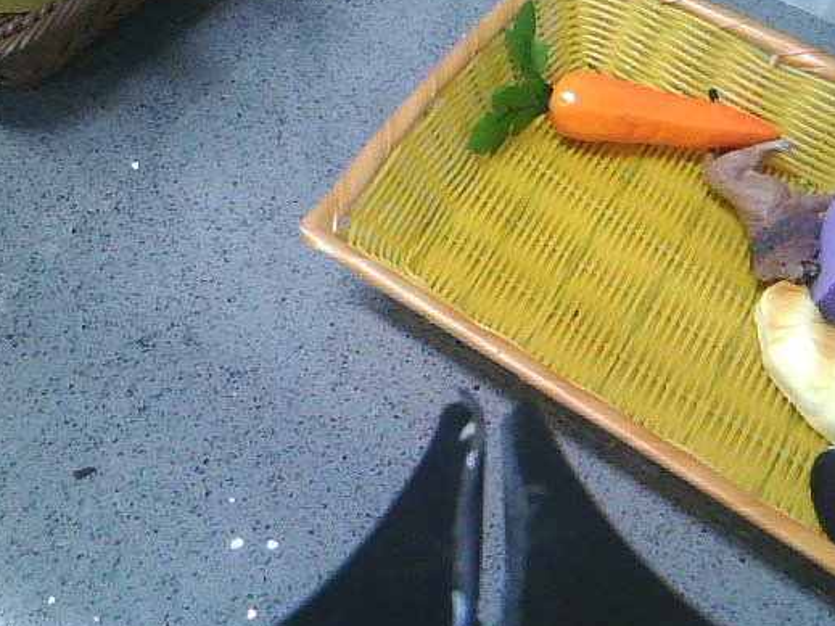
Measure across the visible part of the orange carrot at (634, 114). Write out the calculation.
Actual size ≈ 13.8 cm
Endpoints: (550, 100), (777, 138)
Size in pixels = √((777 − 550)² + (138 − 100)²) = 230 px
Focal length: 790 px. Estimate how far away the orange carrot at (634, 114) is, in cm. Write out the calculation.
Depth = focal length × actual size / size in pixels = 790 × 13.8 / 230 = 47.4 cm
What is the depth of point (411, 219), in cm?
41.7
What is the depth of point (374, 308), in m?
0.42
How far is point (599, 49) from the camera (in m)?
0.52
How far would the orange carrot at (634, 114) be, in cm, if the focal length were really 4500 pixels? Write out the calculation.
Depth = focal length × actual size / size in pixels = 4500 × 13.8 / 230 = 270.0 cm
